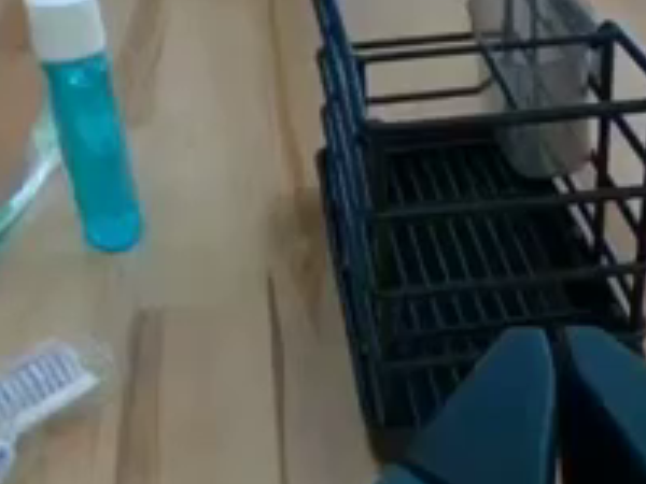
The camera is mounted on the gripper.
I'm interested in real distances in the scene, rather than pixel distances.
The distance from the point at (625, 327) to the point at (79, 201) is 7.5in.
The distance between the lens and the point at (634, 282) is 11.2in.
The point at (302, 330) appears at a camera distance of 13.1in.
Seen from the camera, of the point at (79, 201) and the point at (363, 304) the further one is the point at (79, 201).
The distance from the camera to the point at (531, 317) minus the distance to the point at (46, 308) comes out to -1.8in.
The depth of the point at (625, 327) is 11.8in.
